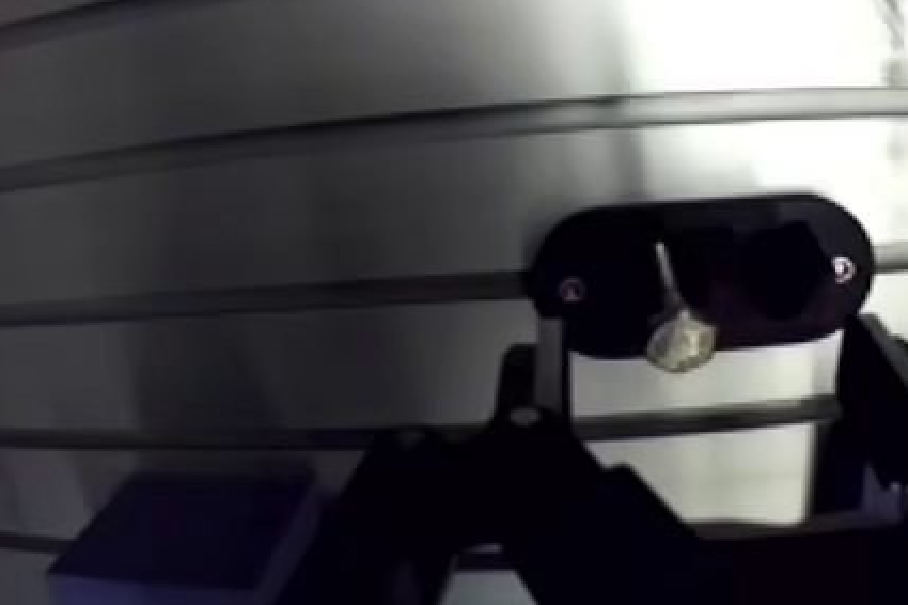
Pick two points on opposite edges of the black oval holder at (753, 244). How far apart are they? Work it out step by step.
Actual size ≈ 10.6 cm
Opposite edges: (526, 289), (873, 261)
Size in the image = √((873 - 526)² + (289 - 261)²) = 348 px
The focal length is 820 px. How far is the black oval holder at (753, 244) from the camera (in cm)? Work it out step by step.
Depth = focal length × actual size / size in the image = 820 × 10.6 / 348 = 25.0 cm
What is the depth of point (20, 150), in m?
0.238
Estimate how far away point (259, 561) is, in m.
0.214
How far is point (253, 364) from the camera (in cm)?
25.7
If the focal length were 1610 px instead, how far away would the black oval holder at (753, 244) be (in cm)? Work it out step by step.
Depth = focal length × actual size / size in the image = 1610 × 10.6 / 348 = 49.0 cm
